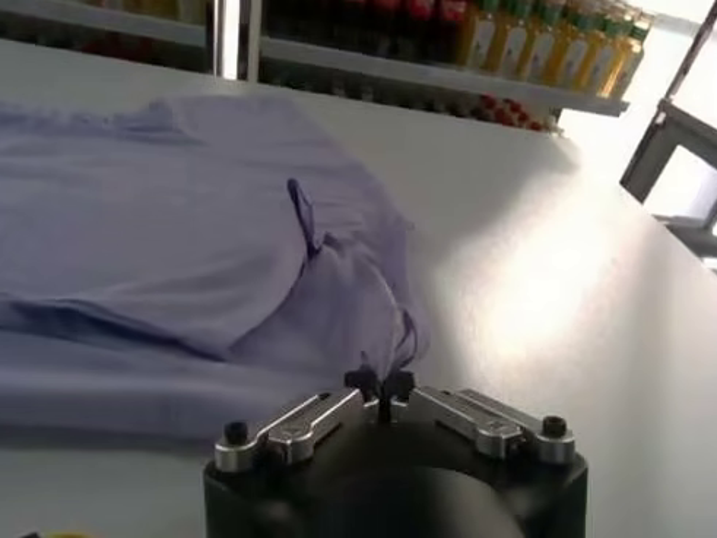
Question: So how far away from us is the shirt at 85,205 in this picture?
Answer: roughly 0.294m

Question: For the spot at pixel 449,208 and the spot at pixel 2,372, how much farther from the camera is the first?
Answer: roughly 0.214m

Question: What depth would a depth sensor at the camera report for the spot at pixel 703,500?
Answer: roughly 0.213m

Question: What depth does the camera see the spot at pixel 548,221 at?
Answer: roughly 0.417m

